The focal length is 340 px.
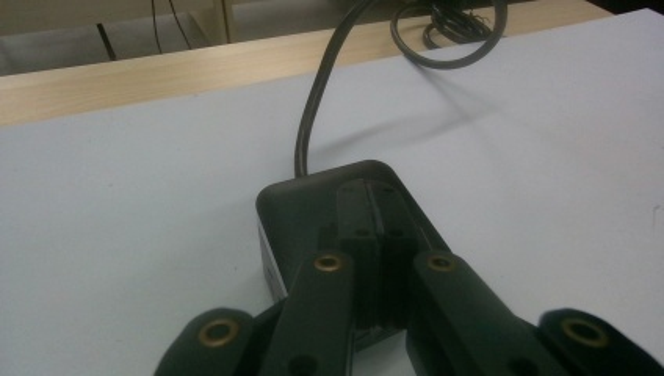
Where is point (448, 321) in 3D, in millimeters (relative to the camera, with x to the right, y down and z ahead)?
(19, 22, 56)

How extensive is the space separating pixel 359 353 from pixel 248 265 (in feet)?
0.223

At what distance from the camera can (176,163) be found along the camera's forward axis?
0.686 feet

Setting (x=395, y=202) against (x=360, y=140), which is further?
(x=360, y=140)

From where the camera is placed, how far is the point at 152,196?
19.3 cm

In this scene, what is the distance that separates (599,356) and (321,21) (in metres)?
1.746

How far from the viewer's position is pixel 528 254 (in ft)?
0.634

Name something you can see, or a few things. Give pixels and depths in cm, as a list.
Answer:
- box (345,212): 8.7 cm

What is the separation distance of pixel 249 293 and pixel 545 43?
397 mm

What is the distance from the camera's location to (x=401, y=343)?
0.155 m

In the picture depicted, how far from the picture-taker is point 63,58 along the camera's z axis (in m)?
1.349

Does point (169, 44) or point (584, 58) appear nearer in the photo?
point (584, 58)

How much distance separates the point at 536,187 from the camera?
228 millimetres

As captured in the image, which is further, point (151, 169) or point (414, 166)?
point (414, 166)

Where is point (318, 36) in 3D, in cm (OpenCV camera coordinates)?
(-1.5, -16.2, 36.2)

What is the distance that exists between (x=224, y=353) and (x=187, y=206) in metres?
0.154

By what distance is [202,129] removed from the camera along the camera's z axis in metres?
0.230

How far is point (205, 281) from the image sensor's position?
165 mm
